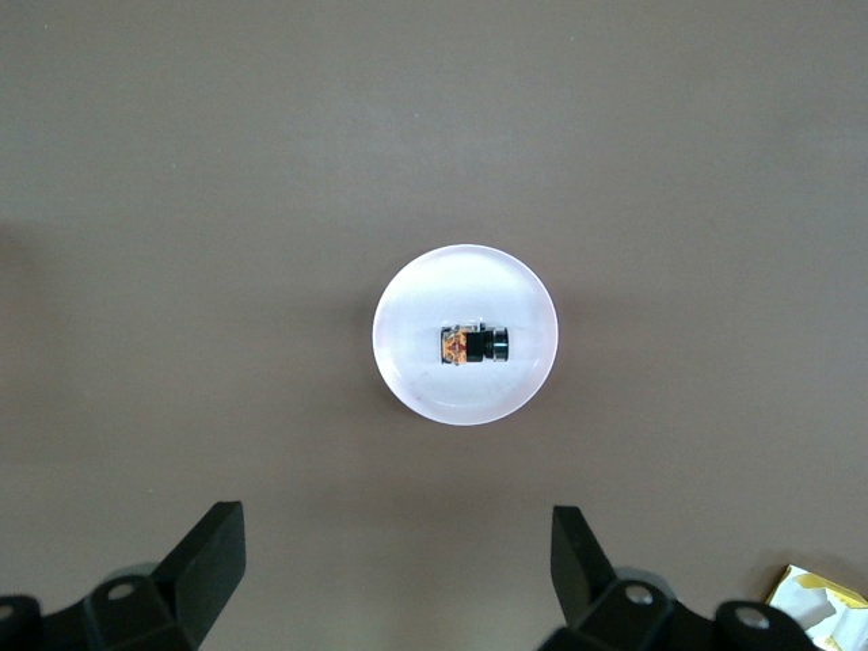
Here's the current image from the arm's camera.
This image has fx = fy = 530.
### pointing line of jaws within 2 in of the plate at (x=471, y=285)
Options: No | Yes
No

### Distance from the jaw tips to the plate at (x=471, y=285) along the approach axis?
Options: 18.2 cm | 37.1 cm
37.1 cm

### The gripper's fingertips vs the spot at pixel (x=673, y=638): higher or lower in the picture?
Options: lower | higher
higher

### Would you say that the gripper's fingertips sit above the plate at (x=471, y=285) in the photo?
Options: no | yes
no

